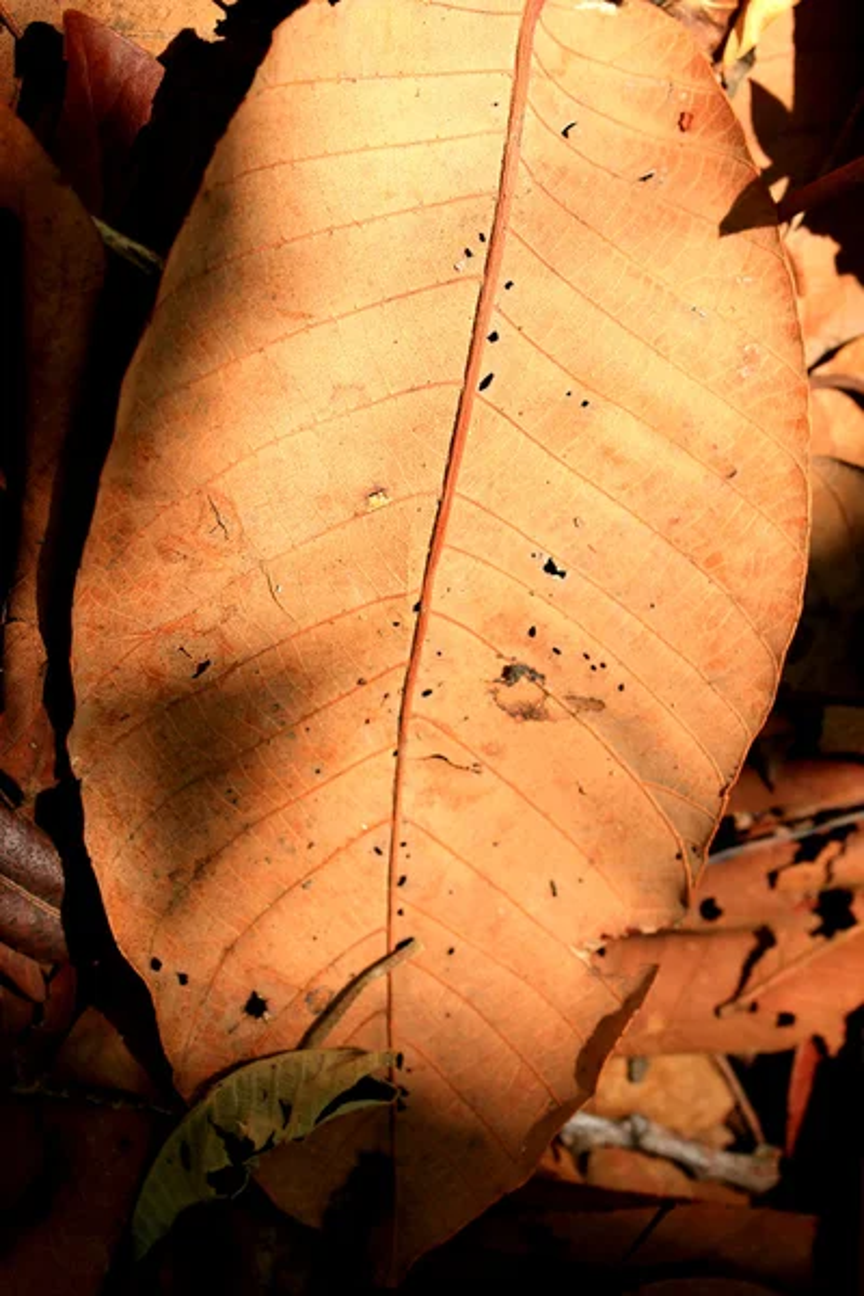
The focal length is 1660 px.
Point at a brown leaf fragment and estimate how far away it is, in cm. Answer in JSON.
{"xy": [102, 111], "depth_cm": 30.8}
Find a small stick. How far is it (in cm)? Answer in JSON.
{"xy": [672, 1150], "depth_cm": 36.9}
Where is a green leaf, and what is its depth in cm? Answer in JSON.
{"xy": [251, 1128], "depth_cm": 29.3}
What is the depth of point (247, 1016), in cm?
28.9
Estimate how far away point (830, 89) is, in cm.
33.3
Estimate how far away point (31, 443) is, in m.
0.299
